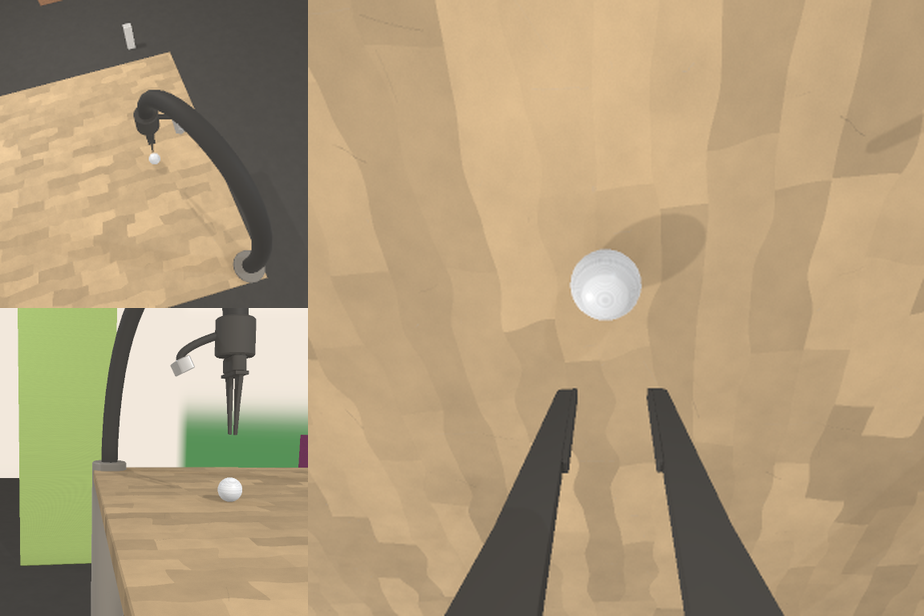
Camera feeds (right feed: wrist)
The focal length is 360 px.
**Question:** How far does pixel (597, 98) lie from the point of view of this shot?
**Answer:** 190 millimeters

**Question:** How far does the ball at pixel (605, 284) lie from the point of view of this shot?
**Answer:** 194 millimeters

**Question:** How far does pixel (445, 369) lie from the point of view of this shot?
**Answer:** 271 millimeters

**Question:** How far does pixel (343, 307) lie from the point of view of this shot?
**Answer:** 247 millimeters

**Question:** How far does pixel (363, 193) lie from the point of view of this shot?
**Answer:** 212 millimeters

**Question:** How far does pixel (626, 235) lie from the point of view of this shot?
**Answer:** 223 millimeters

